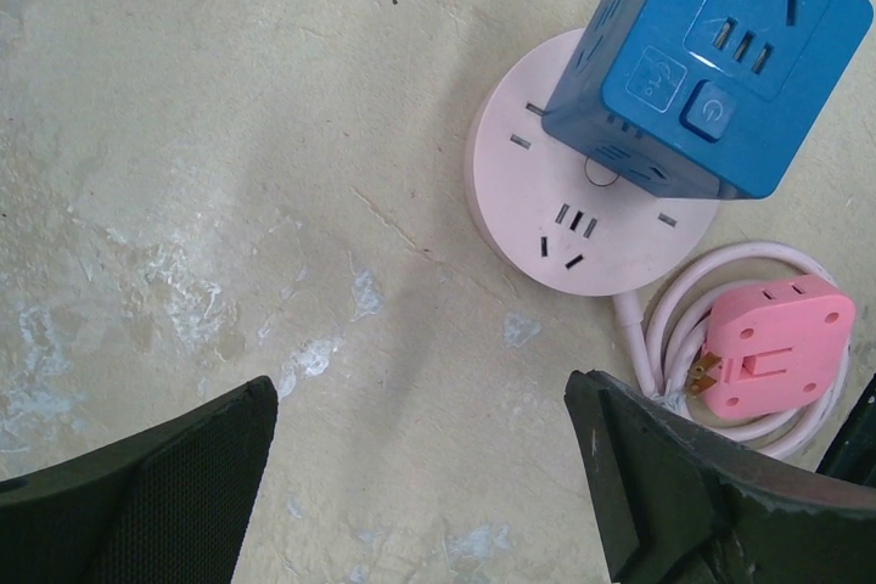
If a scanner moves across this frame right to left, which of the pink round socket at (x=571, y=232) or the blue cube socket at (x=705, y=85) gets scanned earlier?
the blue cube socket
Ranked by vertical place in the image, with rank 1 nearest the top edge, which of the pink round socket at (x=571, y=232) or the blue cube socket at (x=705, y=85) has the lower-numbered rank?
the blue cube socket
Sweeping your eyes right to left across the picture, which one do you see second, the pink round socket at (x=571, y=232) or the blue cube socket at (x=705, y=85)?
the pink round socket
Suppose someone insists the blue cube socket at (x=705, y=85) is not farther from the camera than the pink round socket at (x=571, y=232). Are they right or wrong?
right
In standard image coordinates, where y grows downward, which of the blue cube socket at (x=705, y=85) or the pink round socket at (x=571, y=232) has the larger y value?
the pink round socket
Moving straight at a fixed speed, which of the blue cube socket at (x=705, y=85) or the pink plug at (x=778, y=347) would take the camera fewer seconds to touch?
the blue cube socket
